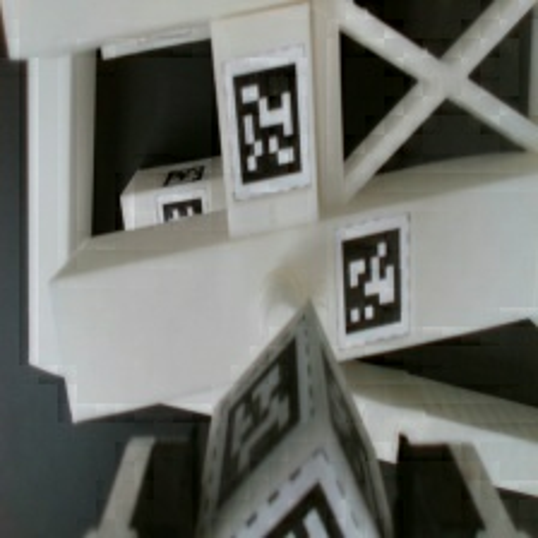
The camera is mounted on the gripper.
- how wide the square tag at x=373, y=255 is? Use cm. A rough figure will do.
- 2cm
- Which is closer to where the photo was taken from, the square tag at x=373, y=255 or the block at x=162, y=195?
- the square tag
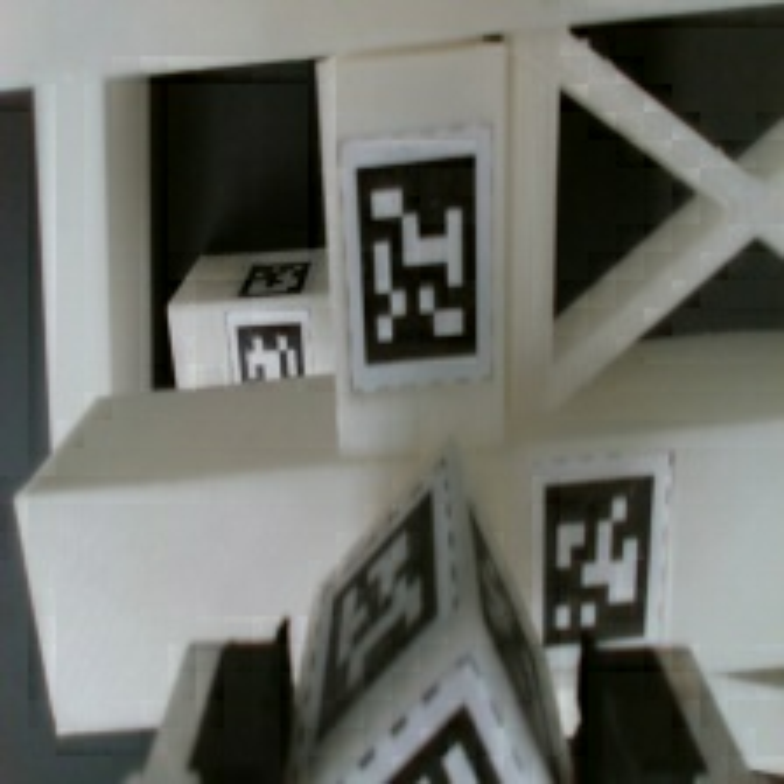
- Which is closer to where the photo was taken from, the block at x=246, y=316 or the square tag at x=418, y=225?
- the square tag
